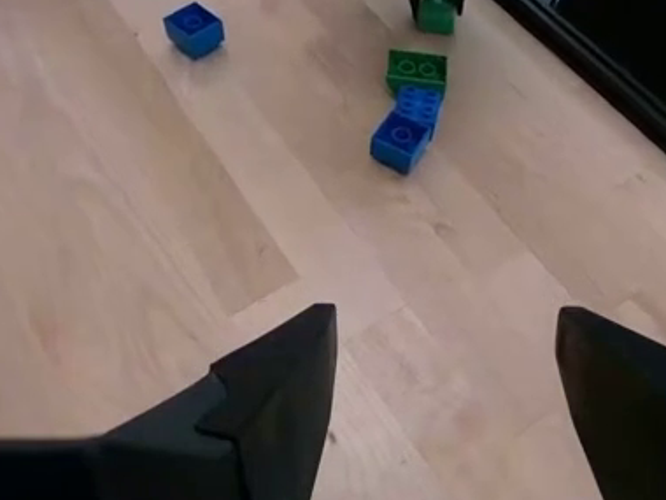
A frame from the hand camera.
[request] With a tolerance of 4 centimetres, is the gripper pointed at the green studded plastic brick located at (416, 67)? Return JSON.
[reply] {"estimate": true}
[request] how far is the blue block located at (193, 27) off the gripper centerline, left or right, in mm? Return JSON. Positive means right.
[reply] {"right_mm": -169}
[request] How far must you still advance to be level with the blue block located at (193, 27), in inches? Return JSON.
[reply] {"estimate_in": 14}
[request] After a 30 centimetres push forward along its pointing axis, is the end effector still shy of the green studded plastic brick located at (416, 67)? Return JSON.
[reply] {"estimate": true}
